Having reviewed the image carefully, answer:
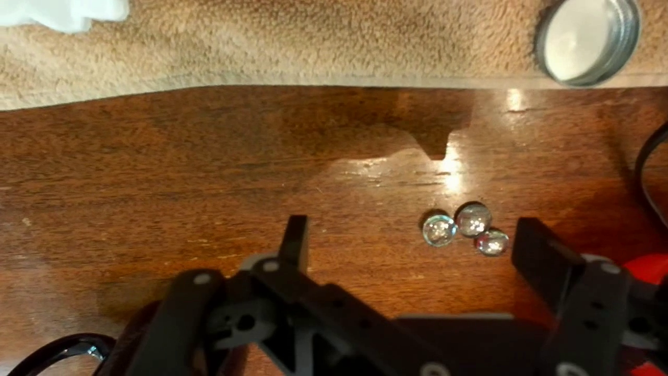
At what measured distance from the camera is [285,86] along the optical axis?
194 millimetres

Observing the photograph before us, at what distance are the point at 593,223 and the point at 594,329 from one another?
17.3 centimetres

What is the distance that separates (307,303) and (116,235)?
0.183 meters

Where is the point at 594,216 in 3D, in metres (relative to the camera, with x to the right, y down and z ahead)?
(0.151, 0.016, 0.225)

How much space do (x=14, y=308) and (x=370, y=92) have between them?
0.261 meters

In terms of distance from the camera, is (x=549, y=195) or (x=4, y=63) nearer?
(x=4, y=63)

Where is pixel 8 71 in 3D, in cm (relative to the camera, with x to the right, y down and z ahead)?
(-15.7, -5.6, 18.3)

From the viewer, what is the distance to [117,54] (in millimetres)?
178

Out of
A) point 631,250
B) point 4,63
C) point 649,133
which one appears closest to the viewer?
point 4,63

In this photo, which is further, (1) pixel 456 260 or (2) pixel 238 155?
(1) pixel 456 260

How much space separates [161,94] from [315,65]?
0.265 feet

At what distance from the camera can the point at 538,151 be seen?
0.209 m

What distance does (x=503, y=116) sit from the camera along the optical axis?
0.201 metres

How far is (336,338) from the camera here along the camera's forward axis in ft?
0.268

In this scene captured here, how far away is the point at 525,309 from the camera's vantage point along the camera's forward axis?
250 millimetres

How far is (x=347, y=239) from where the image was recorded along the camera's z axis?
0.229 metres

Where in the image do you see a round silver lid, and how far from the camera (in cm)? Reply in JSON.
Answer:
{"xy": [581, 43], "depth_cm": 17.8}

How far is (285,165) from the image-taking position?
0.210 meters
